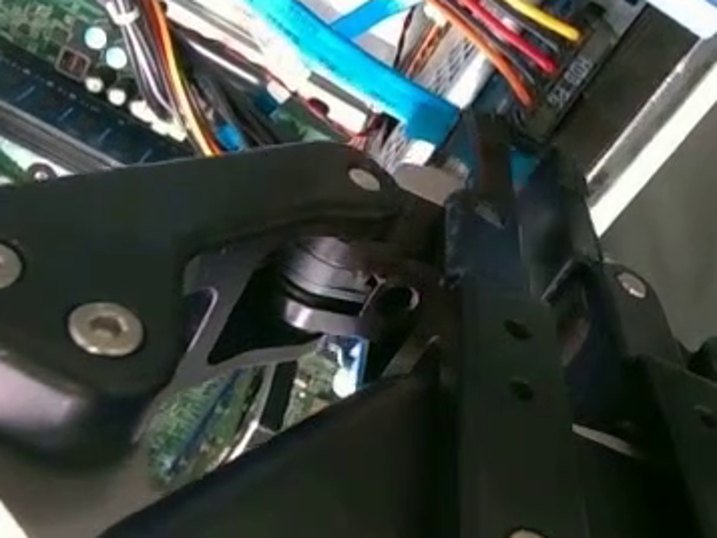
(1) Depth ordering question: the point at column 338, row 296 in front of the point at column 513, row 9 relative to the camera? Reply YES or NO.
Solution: YES
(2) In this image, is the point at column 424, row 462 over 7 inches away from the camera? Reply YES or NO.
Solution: NO
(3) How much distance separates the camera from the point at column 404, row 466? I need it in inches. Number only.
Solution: 3.0
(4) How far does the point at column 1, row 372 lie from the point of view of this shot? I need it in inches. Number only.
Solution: 2.7
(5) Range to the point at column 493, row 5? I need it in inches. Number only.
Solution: 5.7
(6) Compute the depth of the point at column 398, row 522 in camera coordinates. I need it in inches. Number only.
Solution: 2.8
